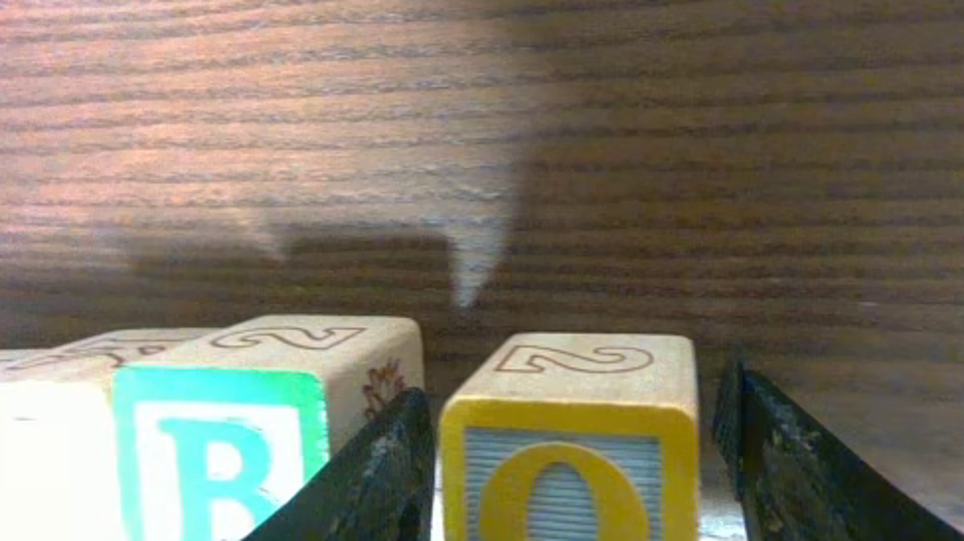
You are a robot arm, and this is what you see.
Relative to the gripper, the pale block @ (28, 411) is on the left.
